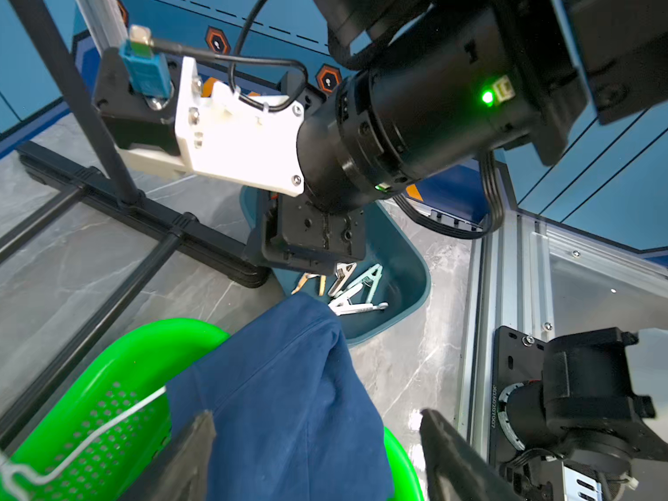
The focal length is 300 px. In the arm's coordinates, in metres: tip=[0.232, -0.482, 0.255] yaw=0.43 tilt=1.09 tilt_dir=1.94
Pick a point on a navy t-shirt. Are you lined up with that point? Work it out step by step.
Navy t-shirt: at (284, 411)
Where the gripper would land if lowered vertically: (296, 458)
Offset right in the image ≈ -0.011 m
Offset up in the image ≈ 0.027 m
Image right, in the arm's axes = (cos(yaw), sin(yaw)) = (cos(0.43), sin(0.43)) = (0.909, 0.417)
Image up, in the arm's axes = (-sin(yaw), cos(yaw)) = (-0.417, 0.909)
Move = offset right × image right + offset up × image up = -0.011 × (0.909, 0.417) + 0.027 × (-0.417, 0.909) = (-0.021, 0.020) m
Goal = tip + move = (0.232, -0.482) + (-0.021, 0.020) = (0.211, -0.462) m
Distance to move = √((-0.021)² + 0.020²) = 0.029 m
Lined up (within 0.02 m)? 0.029 ≥ 0.02, so no
